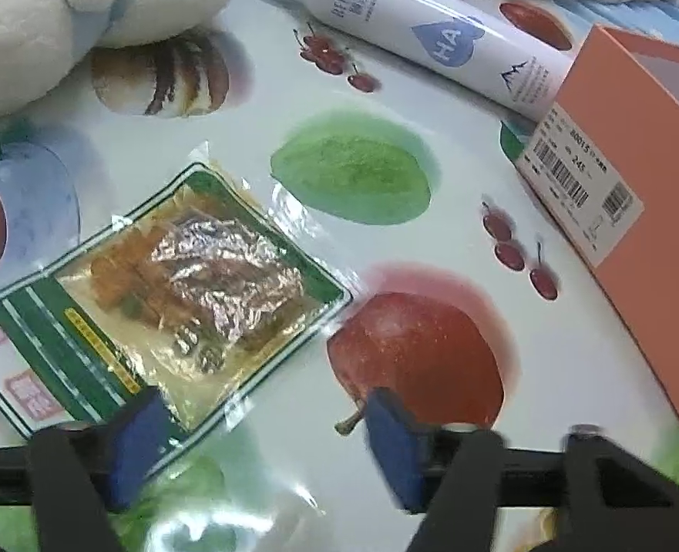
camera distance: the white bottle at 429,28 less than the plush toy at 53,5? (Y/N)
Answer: N
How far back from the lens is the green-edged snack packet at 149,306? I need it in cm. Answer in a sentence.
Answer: Looking through the camera, the green-edged snack packet at 149,306 is about 23.2 centimeters away.
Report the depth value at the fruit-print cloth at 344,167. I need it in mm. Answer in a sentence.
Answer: Seen from the camera, the fruit-print cloth at 344,167 lies at a depth of 321 millimeters.
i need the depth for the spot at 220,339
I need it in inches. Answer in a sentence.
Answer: The distance from the camera to the spot at 220,339 is 9.2 inches.
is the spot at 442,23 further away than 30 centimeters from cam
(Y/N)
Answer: Y
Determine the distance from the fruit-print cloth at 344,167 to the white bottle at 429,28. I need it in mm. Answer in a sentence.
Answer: From the fruit-print cloth at 344,167 to the white bottle at 429,28 it is 144 millimeters.
